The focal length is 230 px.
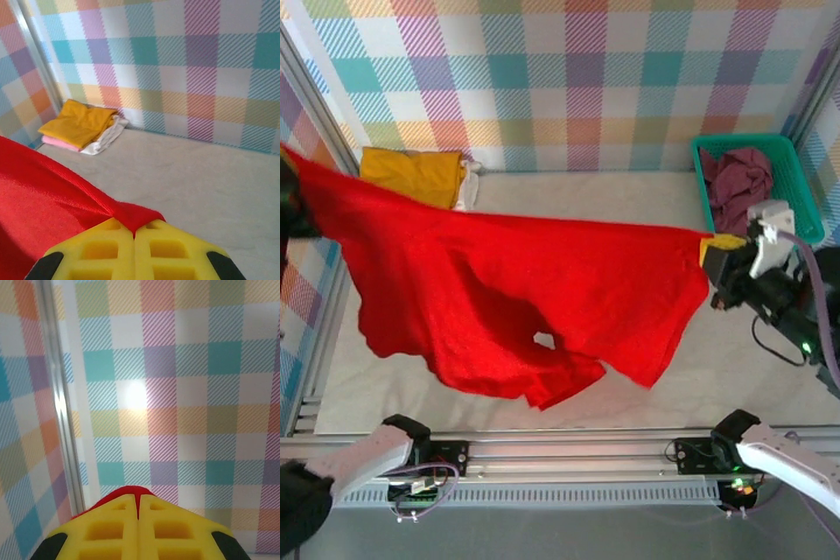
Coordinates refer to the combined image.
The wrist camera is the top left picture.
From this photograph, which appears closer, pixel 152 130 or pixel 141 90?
pixel 141 90

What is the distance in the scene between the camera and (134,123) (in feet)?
3.024

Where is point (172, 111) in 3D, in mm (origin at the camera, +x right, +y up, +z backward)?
(113, 98, -801)

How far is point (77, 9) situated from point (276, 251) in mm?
844

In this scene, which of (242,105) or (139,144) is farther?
(139,144)

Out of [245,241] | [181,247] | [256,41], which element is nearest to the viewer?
[181,247]

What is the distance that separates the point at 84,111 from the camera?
0.942m

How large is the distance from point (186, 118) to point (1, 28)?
712 millimetres

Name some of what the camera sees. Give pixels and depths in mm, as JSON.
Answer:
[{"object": "pink t-shirt", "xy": [60, 143], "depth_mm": 860}, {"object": "white t-shirt", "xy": [107, 135], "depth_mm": 855}]

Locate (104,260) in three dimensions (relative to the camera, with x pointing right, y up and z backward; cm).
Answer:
(-0.9, -3.2, -6.0)

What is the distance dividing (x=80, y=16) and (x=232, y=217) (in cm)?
73.9

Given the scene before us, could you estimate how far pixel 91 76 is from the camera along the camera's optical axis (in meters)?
0.873

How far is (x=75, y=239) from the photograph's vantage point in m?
0.070

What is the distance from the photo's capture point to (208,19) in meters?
0.574

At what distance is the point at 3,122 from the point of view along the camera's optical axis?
2.748ft

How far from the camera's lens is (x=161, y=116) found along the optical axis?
0.836 m

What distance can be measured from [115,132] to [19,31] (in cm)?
51.6

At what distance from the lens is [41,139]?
0.995 m
